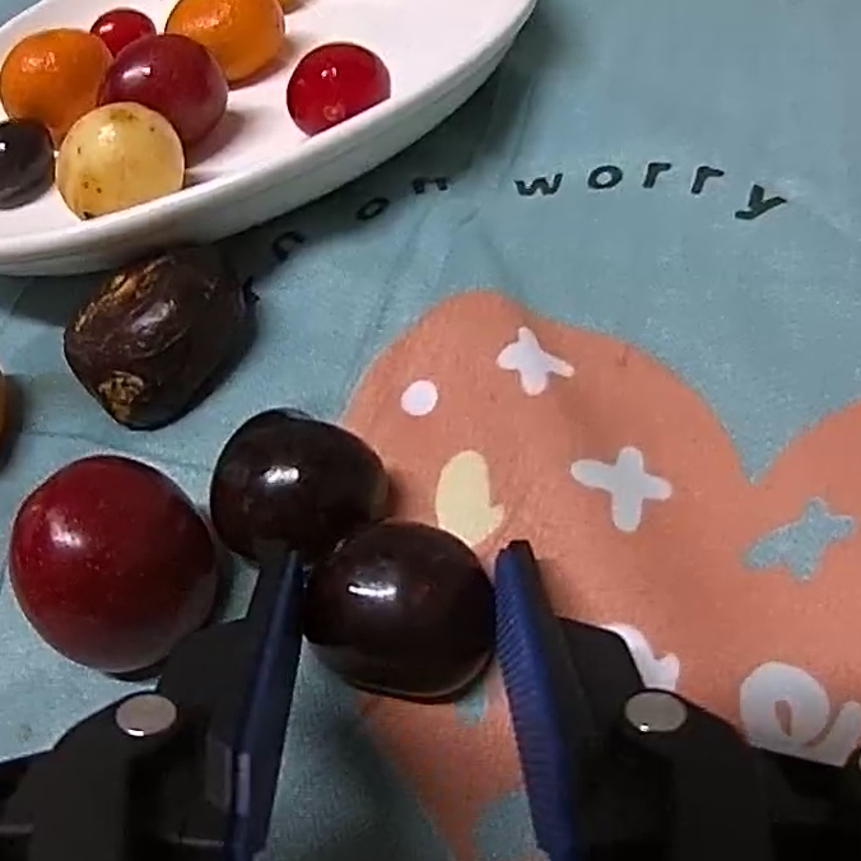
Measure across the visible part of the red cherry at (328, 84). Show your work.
Actual size ~ 2.9 cm
Endpoints: (288, 105), (381, 59)
Apparent size = sqrt((381 - 288)**2 + (105 - 59)**2) = 104 px
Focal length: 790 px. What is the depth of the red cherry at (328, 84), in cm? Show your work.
Distance = focal length * actual size / apparent size = 790 * 2.9 / 104 = 22.0 cm
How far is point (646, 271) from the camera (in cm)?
17.0
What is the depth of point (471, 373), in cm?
15.9
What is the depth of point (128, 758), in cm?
6.8
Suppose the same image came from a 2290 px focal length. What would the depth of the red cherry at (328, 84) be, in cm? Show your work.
Distance = focal length * actual size / apparent size = 2290 * 2.9 / 104 = 63.9 cm
